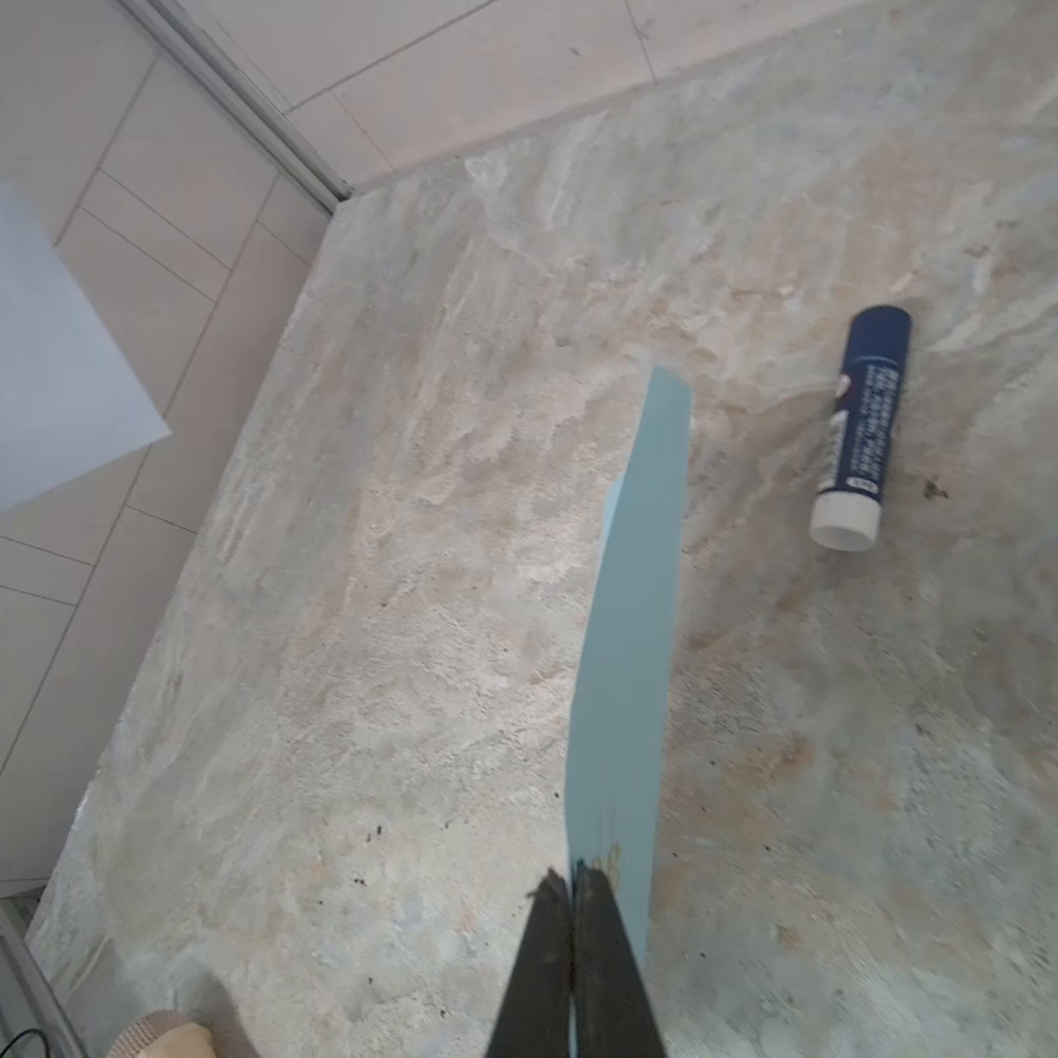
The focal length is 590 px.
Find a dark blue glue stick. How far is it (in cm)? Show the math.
Location: (877, 346)
Opposite edges: (840, 549), (882, 305)
Size in pixels = √((882 - 840)² + (549 - 305)²) = 248 px
Physical size ≈ 10.0 cm
Distance = focal length × physical size / size in pixels = 590 × 10.0 / 248 = 23.8 cm
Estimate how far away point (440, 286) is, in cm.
48.4
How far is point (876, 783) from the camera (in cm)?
22.2
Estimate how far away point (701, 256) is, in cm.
34.9
